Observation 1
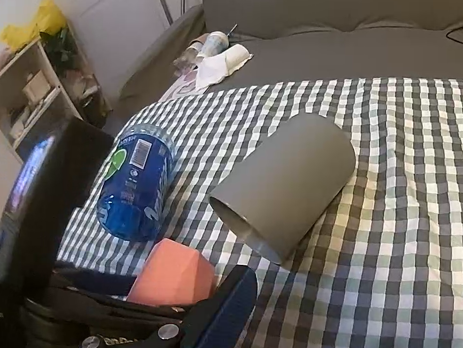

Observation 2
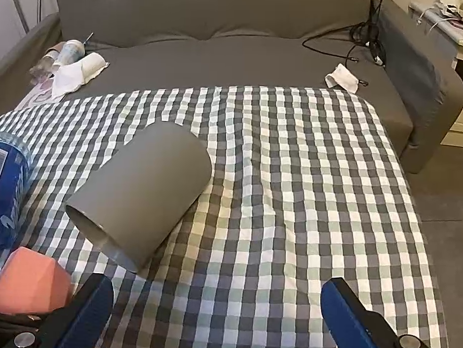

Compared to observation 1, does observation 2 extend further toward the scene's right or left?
right
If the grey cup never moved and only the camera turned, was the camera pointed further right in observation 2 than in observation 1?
yes
